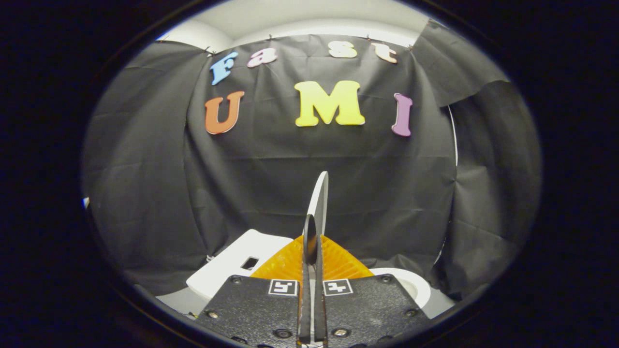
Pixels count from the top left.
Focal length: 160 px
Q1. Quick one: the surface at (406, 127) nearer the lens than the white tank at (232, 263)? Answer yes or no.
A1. no

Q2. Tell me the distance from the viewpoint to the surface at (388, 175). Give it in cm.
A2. The depth is 90.7 cm.

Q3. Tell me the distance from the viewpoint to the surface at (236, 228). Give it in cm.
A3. Roughly 109.0 cm.

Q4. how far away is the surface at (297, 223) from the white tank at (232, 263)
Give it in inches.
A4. approx 28.5 in

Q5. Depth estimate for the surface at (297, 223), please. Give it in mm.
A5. Depth: 1008 mm.

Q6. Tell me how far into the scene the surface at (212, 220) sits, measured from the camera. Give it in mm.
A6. Close to 1083 mm.

